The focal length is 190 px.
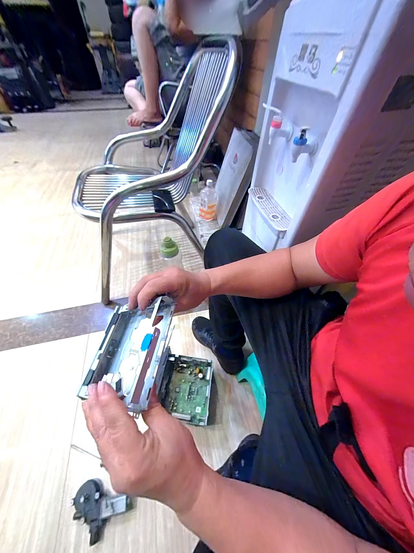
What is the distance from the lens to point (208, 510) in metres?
0.194

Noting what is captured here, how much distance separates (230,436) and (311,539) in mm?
465

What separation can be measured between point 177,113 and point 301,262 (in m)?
1.060

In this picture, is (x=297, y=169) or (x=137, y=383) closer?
(x=137, y=383)

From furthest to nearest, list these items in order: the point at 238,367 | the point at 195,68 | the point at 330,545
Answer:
the point at 195,68 → the point at 238,367 → the point at 330,545

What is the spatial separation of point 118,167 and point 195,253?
56.6cm

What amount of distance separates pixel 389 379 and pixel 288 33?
2.041 feet

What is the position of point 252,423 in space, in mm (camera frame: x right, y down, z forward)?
(148, 477, 624)

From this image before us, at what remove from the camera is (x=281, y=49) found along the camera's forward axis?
1.377ft

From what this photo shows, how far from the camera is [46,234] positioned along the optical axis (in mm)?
1351

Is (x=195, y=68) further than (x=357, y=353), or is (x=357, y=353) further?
(x=195, y=68)

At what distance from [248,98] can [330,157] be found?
134.8cm

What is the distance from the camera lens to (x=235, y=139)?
3.357 feet

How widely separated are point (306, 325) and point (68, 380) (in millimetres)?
868

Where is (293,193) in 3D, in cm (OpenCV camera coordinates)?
(22.6, -21.5, 49.8)

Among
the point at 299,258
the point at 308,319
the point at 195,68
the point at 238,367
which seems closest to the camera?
the point at 299,258

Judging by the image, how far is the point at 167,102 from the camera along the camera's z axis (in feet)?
4.040

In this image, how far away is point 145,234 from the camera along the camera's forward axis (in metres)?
1.284

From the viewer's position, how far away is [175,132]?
4.205 feet

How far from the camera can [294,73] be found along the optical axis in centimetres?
38.3

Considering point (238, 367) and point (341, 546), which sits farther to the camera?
point (238, 367)

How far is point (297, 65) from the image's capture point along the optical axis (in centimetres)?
37.2

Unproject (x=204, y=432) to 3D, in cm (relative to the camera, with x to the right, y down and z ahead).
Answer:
(-0.8, 49.8, 61.2)
